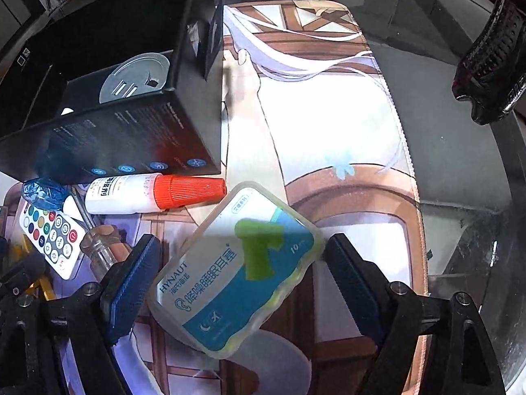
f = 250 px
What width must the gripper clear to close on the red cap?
around 1.4 centimeters
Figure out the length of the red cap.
around 3.7 centimeters
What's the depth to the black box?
around 9.5 centimeters
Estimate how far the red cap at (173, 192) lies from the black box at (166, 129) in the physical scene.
around 3.9 centimeters
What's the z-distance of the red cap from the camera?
around 12.3 centimeters
